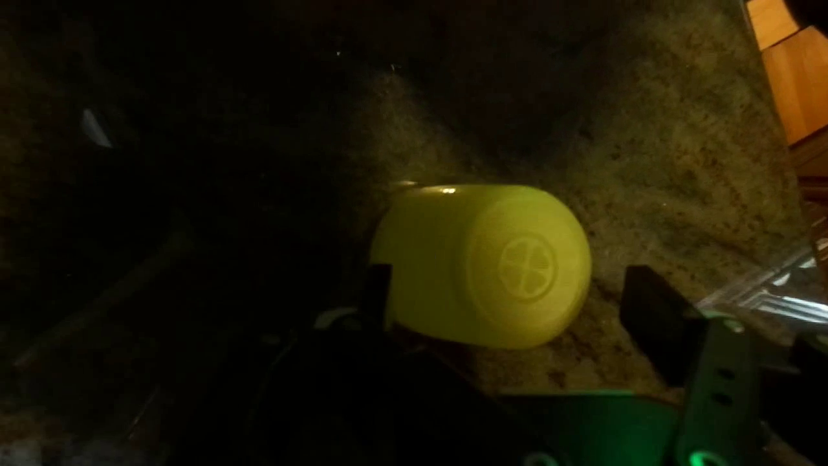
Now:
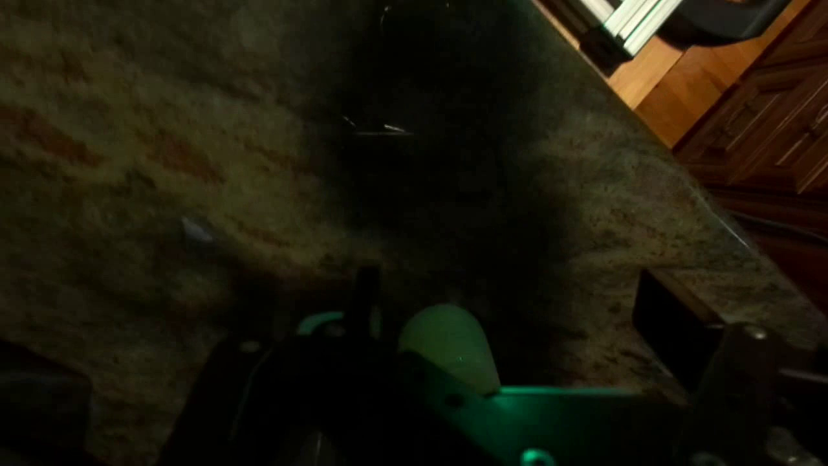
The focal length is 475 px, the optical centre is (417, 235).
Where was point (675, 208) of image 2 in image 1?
[767, 179]
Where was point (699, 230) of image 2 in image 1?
[781, 219]
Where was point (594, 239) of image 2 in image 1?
[672, 175]
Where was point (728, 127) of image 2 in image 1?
hidden
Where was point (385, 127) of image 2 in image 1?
out of view
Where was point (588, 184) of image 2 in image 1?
[690, 101]
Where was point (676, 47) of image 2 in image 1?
[793, 21]
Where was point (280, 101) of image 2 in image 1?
out of view
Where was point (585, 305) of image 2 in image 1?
[632, 258]
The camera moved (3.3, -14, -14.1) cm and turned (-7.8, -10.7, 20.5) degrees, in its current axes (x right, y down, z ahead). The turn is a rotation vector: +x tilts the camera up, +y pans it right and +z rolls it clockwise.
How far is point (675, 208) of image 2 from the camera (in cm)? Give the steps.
In image 1: (767, 179)
Lens distortion: small
With the camera's turn undone = (767, 179) rotated by (7.8, 10.7, -20.5) degrees = (881, -70)
Parallax in y = -70 - 208 = -278 px
Pixels from centre = -70 - 235 = -305 px
Depth = (focal length * move down - pixels from centre * move ahead) / parallax = (475 * (-14) - (-305) * (-14.1)) / (-278) = (-6650 - 4300.5) / (-278) = -10950.5 / (-278) = 39.4 cm
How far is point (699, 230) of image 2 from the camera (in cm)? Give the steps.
In image 1: (781, 219)
Lens distortion: small
With the camera's turn undone = (781, 219) rotated by (7.8, 10.7, -20.5) degrees = (913, -29)
Parallax in y = -29 - 230 = -259 px
Pixels from centre = -29 - 235 = -264 px
Depth = (focal length * move down - pixels from centre * move ahead) / parallax = (475 * (-14) - (-264) * (-14.1)) / (-259) = (-6650 - 3722.4) / (-259) = -10372.4 / (-259) = 40.0 cm
